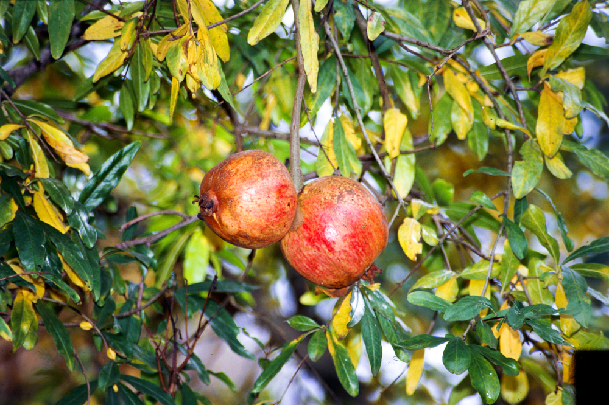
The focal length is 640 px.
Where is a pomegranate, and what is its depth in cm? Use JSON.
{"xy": [335, 233], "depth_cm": 42.0}
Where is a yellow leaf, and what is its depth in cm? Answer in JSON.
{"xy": [550, 122], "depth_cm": 50.1}
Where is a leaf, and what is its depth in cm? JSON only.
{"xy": [371, 337], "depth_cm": 48.1}
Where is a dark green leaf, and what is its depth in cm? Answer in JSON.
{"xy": [57, 332], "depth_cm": 51.2}
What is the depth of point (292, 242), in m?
0.43
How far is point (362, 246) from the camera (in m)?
0.42
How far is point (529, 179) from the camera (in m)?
0.48
